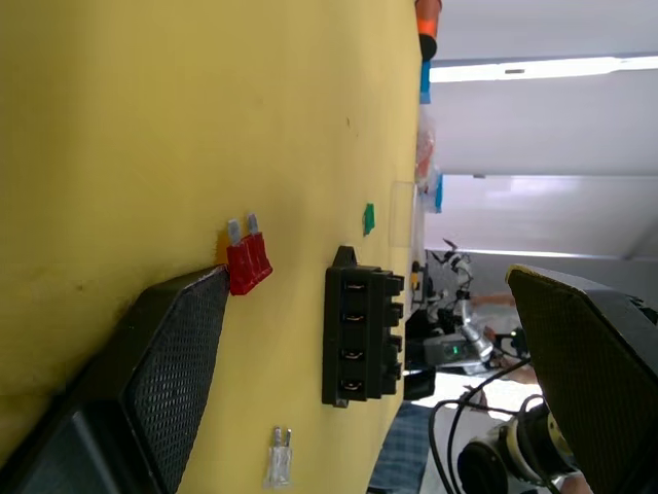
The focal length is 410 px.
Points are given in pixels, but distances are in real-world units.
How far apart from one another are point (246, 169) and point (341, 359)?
0.112 m

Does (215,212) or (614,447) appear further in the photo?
(215,212)

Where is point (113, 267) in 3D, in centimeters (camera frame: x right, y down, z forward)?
(-3.6, 0.4, 6.8)

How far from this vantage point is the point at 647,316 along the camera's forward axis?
0.226 ft

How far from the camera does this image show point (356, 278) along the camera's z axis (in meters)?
0.189

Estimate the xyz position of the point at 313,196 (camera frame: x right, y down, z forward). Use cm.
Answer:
(-0.5, -1.9, 16.2)

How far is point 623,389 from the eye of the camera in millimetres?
60

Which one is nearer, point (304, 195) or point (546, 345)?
point (546, 345)

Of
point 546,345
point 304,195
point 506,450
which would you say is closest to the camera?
point 546,345

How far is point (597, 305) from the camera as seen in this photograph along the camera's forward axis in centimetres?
6.8

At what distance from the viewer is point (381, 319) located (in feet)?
0.621

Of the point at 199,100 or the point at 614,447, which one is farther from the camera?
the point at 199,100

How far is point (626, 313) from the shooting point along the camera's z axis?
0.218ft

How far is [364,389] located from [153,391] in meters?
0.143

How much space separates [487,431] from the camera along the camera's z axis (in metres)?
0.440

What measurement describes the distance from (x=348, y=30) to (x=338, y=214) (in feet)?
0.301

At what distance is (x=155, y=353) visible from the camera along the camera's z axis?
6.0 centimetres

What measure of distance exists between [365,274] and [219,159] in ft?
0.355

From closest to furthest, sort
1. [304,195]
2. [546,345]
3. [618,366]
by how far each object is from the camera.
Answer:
[618,366], [546,345], [304,195]

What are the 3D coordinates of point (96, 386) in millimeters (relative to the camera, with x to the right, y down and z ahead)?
(-31, 19, 54)

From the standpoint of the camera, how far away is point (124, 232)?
7.0cm
